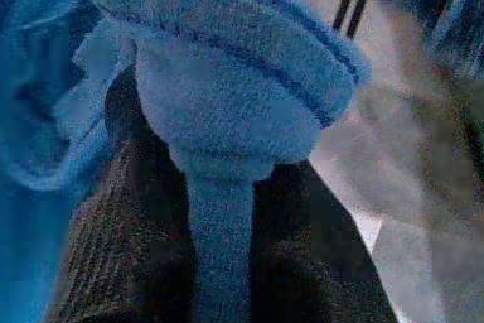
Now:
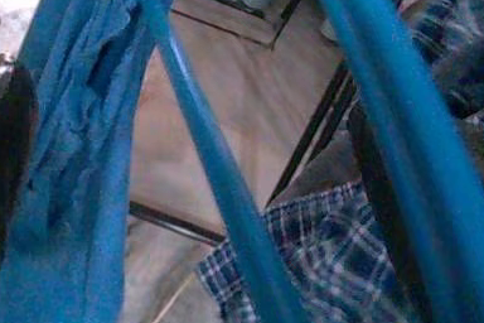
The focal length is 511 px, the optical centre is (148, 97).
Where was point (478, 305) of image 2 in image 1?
on the gripper
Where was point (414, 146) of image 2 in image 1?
on the gripper
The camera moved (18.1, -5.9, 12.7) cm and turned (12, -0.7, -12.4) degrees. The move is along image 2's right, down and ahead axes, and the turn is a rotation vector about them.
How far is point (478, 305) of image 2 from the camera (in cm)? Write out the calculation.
Same point in image 1: it moves with the camera, so can't triangulate
Estimated depth ≈ 5.8 cm
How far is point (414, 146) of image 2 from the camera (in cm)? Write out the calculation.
Same point in image 1: it moves with the camera, so can't triangulate
Estimated depth ≈ 6.2 cm
